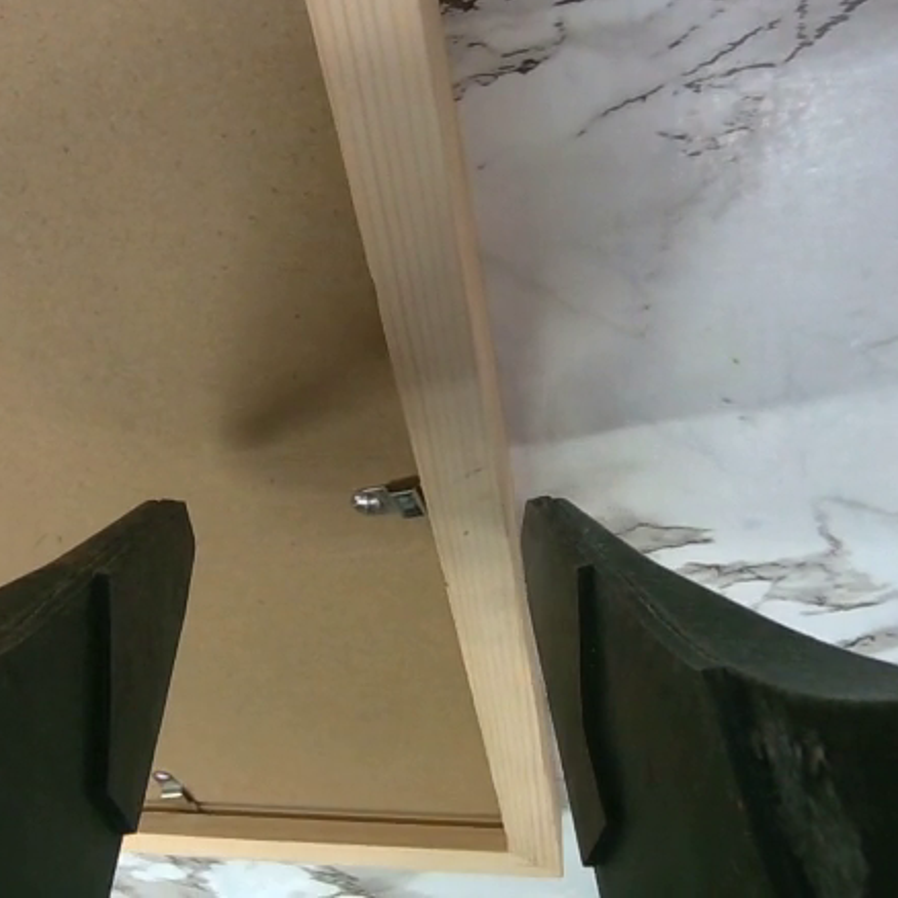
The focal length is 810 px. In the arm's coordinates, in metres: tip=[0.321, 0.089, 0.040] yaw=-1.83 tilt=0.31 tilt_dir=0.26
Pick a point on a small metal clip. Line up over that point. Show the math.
Small metal clip: at (398, 497)
Spot straight below the gripper: (373, 452)
Error right in the picture ≈ 0.005 m
Error up in the picture ≈ -0.011 m
Picture right, in the arm's axes = (cos(yaw), sin(yaw)) = (cos(-1.83), sin(-1.83)) = (-0.256, -0.967)
Picture up, in the arm's axes = (-sin(yaw), cos(yaw)) = (0.967, -0.256)
Move = error right · picture right + error up · picture up = 0.005 · (-0.256, -0.967) + (-0.011) · (0.967, -0.256) = (-0.012, -0.002) m
New position = tip + move = (0.321, 0.089) + (-0.012, -0.002) = (0.309, 0.087) m
Length of the move = √((-0.012)² + (-0.002)²) = 0.012 m
Lined up already (within 0.02 m)? 0.012 < 0.02, so yes
